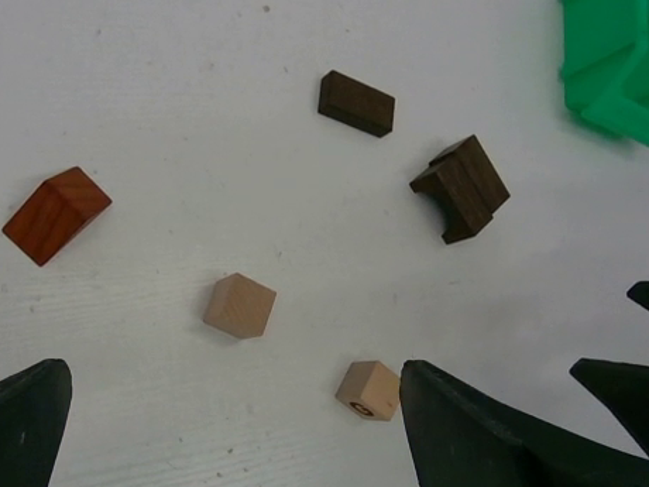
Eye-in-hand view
Prompt: In which direction, rightward or leftward from the camera, would a sideways sweep of the reddish-brown wedge block near [68, 199] bring it into contact with the longer dark block near [353, 103]?
Response: Rightward.

Prompt: Suppose the reddish-brown wedge block near [68, 199] leans over sideways onto the longer dark block near [353, 103]. Which side of the reddish-brown wedge block near [68, 199] should be propped, left or right, camera's view?
Response: Right.

